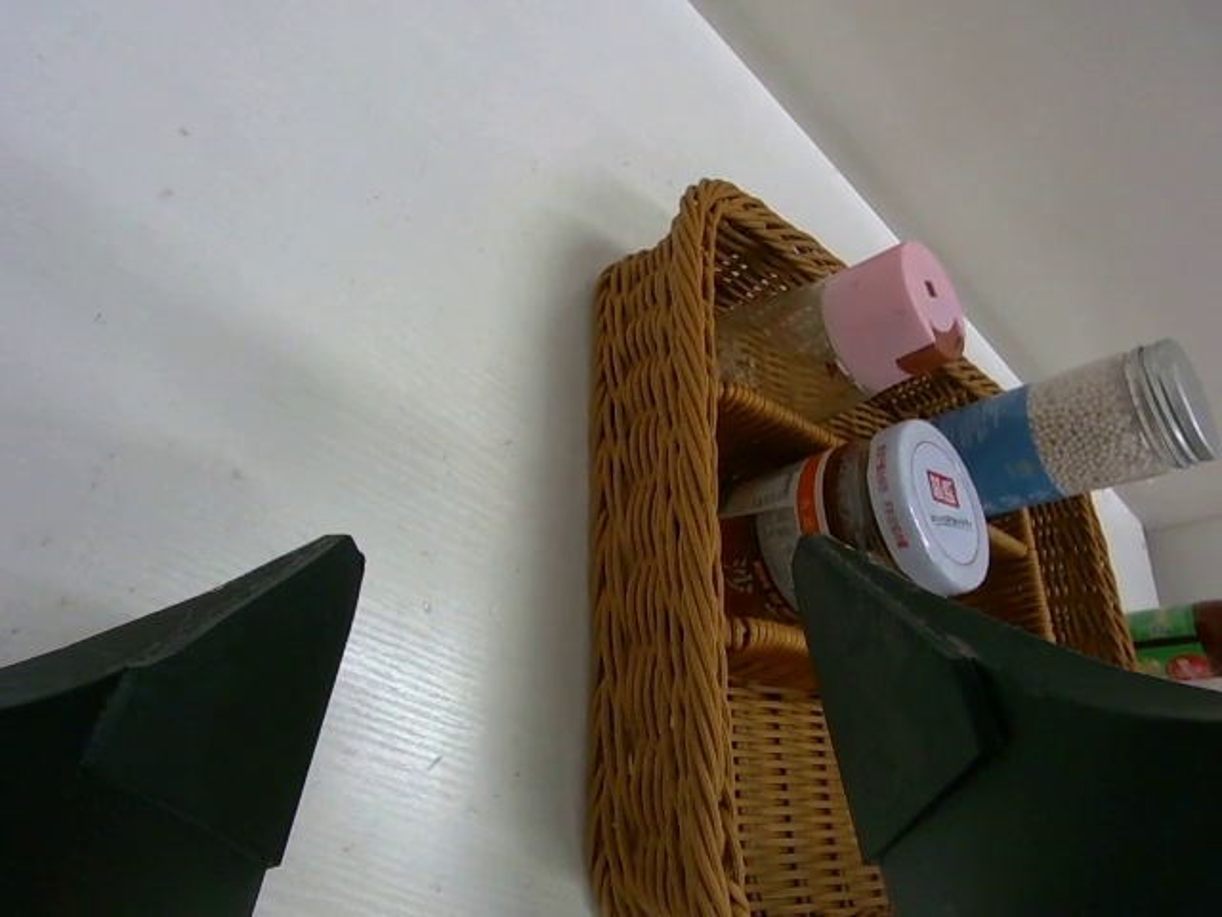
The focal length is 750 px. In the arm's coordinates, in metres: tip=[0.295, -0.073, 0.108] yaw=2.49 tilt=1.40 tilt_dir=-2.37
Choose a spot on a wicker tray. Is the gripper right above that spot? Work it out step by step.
Wicker tray: pixel (718, 810)
Where the gripper would land: (362, 638)
Offset right in the picture ≈ 0.084 m
Offset up in the picture ≈ -0.046 m
Picture right, in the arm's axes = (cos(yaw), sin(yaw)) = (cos(2.49), sin(2.49)) = (-0.795, 0.606)
Picture up, in the arm's axes = (-sin(yaw), cos(yaw)) = (-0.606, -0.795)
Move = offset right × picture right + offset up × picture up = 0.084 × (-0.795, 0.606) + (-0.046) × (-0.606, -0.795) = (-0.039, 0.087) m
Target = tip + move = (0.295, -0.073) + (-0.039, 0.087) = (0.256, 0.014) m
Length of the move = √((-0.039)² + 0.087²) = 0.095 m
Lined up (within 0.02 m)? 0.095 ≥ 0.02, so no
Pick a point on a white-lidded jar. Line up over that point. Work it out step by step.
White-lidded jar: pixel (892, 495)
Where the gripper would land: (362, 638)
Offset right in the picture ≈ 0.128 m
Offset up in the picture ≈ 0.048 m
Picture right, in the arm's axes = (cos(yaw), sin(yaw)) = (cos(2.49), sin(2.49)) = (-0.795, 0.606)
Picture up, in the arm's axes = (-sin(yaw), cos(yaw)) = (-0.606, -0.795)
Move = offset right × picture right + offset up × picture up = 0.128 × (-0.795, 0.606) + 0.048 × (-0.606, -0.795) = (-0.131, 0.039) m
Target = tip + move = (0.295, -0.073) + (-0.131, 0.039) = (0.164, -0.034) m
Length of the move = √((-0.131)² + 0.039²) = 0.137 m
Lined up to begin with (within 0.02 m)? 0.137 ≥ 0.02, so no
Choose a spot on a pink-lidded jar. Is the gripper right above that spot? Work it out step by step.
Pink-lidded jar: pixel (821, 344)
Where the gripper would land: (362, 638)
Offset right in the picture ≈ 0.122 m
Offset up in the picture ≈ 0.112 m
Picture right, in the arm's axes = (cos(yaw), sin(yaw)) = (cos(2.49), sin(2.49)) = (-0.795, 0.606)
Picture up, in the arm's axes = (-sin(yaw), cos(yaw)) = (-0.606, -0.795)
Move = offset right × picture right + offset up × picture up = 0.122 × (-0.795, 0.606) + 0.112 × (-0.606, -0.795) = (-0.165, -0.015) m
Target = tip + move = (0.295, -0.073) + (-0.165, -0.015) = (0.130, -0.088) m
Length of the move = √((-0.165)² + (-0.015)²) = 0.166 m
Lined up (within 0.02 m)? 0.166 ≥ 0.02, so no
